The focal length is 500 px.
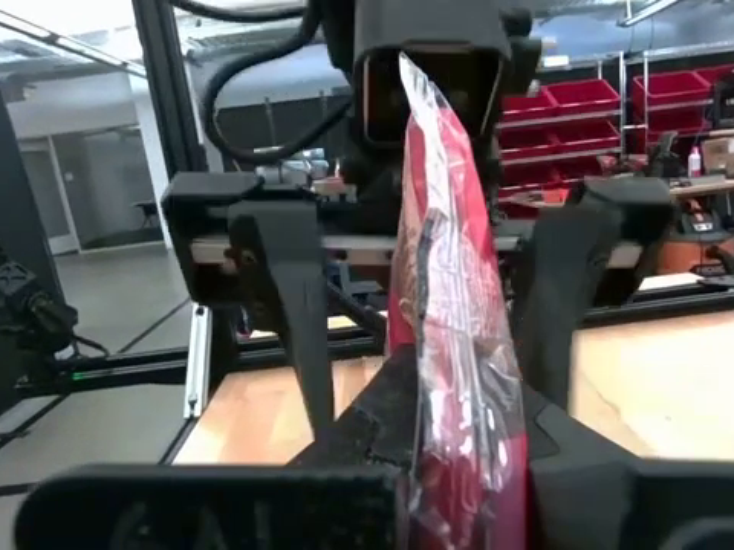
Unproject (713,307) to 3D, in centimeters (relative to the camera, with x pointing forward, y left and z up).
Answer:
(63.0, -45.1, -4.3)

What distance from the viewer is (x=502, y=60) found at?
152mm

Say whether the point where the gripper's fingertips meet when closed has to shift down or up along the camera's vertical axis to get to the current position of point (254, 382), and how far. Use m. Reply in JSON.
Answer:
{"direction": "down", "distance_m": 0.113}

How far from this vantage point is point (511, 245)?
171 millimetres

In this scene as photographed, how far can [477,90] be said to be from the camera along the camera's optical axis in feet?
0.53

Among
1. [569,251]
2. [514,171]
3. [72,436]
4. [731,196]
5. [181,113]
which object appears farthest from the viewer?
[514,171]

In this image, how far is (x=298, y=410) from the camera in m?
0.52

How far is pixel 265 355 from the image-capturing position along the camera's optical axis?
644 millimetres

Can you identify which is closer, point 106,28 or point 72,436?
point 72,436

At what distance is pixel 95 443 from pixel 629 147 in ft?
12.68

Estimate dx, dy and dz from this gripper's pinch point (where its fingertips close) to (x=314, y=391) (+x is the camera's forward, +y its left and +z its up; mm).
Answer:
(24, 27, -12)

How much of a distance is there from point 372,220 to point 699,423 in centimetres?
38.6

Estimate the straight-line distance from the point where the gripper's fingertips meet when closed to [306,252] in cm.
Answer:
6.2

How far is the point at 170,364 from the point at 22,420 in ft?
7.91

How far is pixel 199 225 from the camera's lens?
0.17 meters

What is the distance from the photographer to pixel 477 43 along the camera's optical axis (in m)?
0.15

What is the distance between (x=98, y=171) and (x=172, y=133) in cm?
459.2

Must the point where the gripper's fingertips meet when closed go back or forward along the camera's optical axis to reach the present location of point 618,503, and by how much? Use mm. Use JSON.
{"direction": "back", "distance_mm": 71}

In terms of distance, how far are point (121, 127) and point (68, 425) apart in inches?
120.47

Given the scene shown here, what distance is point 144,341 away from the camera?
10.252 feet

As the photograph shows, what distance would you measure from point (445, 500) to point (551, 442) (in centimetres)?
1.5

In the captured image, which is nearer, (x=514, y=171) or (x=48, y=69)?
(x=514, y=171)

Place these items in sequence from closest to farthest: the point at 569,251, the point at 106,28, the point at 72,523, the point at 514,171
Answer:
the point at 72,523
the point at 569,251
the point at 514,171
the point at 106,28

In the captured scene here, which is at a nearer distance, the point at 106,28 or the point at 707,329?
the point at 707,329

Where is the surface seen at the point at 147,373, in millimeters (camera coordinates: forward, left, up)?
(645, 284, -128)

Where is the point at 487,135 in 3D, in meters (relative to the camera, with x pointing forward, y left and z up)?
(0.176, -0.043, 0.050)

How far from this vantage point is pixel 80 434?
2.27 meters
